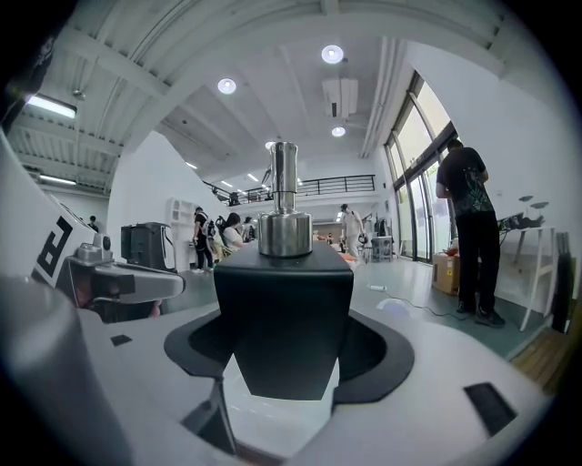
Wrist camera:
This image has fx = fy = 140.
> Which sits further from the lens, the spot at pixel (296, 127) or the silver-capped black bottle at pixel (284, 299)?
spot at pixel (296, 127)
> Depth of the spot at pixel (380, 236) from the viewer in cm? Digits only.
449
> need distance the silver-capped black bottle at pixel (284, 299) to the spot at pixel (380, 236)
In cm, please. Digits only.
555
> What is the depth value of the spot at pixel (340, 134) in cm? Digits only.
444
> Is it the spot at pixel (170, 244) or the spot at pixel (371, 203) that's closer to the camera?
spot at pixel (170, 244)
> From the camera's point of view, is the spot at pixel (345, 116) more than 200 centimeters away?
yes
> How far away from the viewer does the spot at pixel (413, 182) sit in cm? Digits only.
305
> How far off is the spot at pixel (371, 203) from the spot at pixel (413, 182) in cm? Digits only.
228
